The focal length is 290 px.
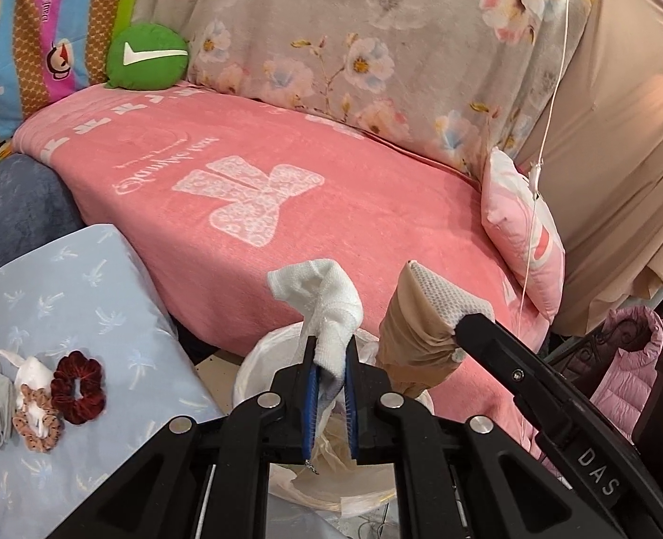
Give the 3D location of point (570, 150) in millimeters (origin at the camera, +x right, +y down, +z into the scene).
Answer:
(717, -360, 597)

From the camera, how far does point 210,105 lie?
758 mm

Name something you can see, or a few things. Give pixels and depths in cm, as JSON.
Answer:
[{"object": "white cloth", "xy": [327, 301], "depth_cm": 13.2}, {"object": "lined bin", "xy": [256, 372], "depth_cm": 32.2}]

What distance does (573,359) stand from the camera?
2.058 feet

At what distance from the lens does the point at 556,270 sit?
0.564 meters

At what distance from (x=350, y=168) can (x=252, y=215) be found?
31.1 centimetres

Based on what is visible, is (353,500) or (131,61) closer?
(353,500)

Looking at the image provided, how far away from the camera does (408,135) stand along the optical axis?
0.823m

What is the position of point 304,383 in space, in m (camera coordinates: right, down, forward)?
(-0.009, 0.036, 0.087)

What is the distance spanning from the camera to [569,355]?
0.641 metres

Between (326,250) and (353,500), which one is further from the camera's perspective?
(326,250)

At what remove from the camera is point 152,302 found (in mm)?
348

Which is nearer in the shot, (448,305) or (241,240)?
(448,305)

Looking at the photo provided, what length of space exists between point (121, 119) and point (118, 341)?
0.651m

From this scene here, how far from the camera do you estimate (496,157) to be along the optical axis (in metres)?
0.688

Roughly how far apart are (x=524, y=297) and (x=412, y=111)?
0.623 metres

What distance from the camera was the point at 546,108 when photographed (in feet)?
1.867

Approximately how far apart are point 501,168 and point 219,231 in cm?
69.7
